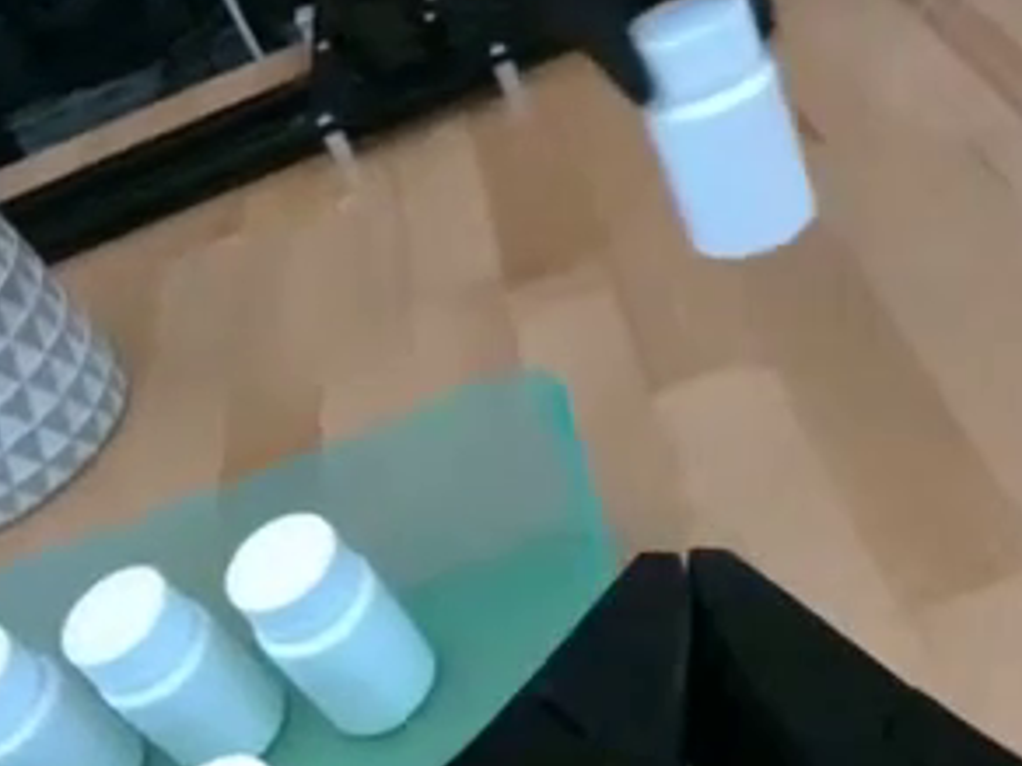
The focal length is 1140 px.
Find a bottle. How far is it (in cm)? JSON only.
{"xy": [344, 645], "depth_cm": 33.5}
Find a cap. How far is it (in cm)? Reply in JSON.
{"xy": [134, 624], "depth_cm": 33.4}
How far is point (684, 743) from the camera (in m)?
0.068
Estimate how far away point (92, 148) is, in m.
0.765
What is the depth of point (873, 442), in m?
0.386
